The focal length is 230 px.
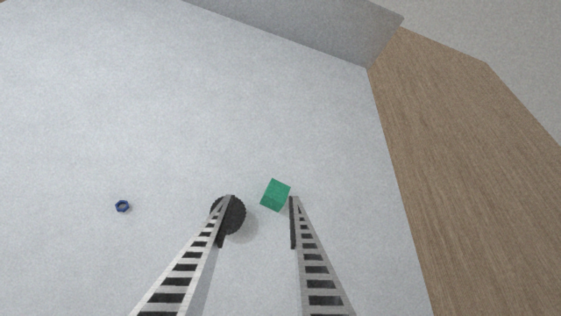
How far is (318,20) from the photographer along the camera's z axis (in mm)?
618

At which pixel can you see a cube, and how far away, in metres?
(275,195), 0.321 metres

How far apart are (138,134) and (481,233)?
2290 millimetres

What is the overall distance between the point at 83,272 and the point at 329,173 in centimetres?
35.9

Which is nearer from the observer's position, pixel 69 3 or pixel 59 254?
pixel 59 254

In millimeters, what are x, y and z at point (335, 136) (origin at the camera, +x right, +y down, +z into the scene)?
(117, -46, 483)

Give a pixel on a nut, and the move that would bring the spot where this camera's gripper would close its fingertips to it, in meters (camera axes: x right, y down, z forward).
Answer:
(121, 203), offset (-0.187, 0.032, 0.145)

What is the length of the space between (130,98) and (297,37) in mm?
483

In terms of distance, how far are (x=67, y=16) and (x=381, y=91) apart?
2608 millimetres

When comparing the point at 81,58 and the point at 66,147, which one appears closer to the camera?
the point at 66,147

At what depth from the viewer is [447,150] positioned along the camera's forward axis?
7.301 ft

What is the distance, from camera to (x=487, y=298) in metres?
1.40

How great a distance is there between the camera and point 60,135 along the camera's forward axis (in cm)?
30.7

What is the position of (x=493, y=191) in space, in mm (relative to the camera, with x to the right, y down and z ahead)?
(1959, 310, 2069)

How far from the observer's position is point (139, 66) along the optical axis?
0.42 m

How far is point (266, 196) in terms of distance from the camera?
316 millimetres

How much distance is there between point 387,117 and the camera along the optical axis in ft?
7.34

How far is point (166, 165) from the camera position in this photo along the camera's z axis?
1.080 ft

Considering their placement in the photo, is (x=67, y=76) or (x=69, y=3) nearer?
(x=67, y=76)
